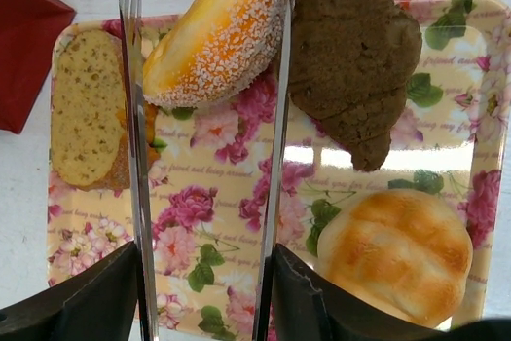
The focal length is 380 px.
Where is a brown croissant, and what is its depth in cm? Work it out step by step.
Location: (351, 68)
Opposite edges: (290, 66), (412, 73)
Span in pixels = √((412 − 290)² + (73 − 66)²) = 122 px
Actual span ≈ 6.1 cm
Distance from the camera = focal length × actual span ÷ span in pixels = 380 × 6.1 ÷ 122 = 19.0 cm
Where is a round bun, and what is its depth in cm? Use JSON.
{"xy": [396, 253], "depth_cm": 18.5}
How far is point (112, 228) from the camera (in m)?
0.29
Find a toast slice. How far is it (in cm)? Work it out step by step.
Location: (85, 108)
Opposite edges: (83, 31), (91, 189)
Span in pixels = √((91 − 83)² + (189 − 31)²) = 158 px
Actual span ≈ 11.2 cm
Distance from the camera = focal length × actual span ÷ span in pixels = 380 × 11.2 ÷ 158 = 26.9 cm
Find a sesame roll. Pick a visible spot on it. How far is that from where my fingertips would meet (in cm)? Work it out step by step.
Where the fingertips would meet: pixel (205, 252), depth ≈ 14.9 cm
Sesame roll: pixel (221, 34), depth ≈ 19.0 cm
Ahead = object depth − fingertip depth = 19.0 − 14.9 = 4.1 cm
Right of the fingertips ≈ 0.6 cm
Down from the fingertips ≈ -10.5 cm
Total distance = √(ahead² + right² + down²) = √(4.1² + 0.6² + (-10.5)²) = 11.3 cm
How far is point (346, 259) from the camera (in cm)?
19.7
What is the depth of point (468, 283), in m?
0.21
